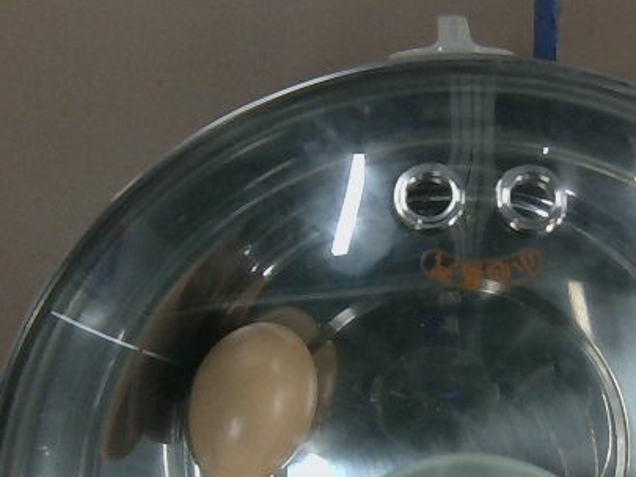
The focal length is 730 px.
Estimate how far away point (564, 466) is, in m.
0.272
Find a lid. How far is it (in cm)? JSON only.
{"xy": [627, 308], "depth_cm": 24.6}
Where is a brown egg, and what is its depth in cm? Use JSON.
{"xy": [250, 407], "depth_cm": 23.7}
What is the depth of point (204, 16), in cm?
29.2
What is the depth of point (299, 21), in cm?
29.3
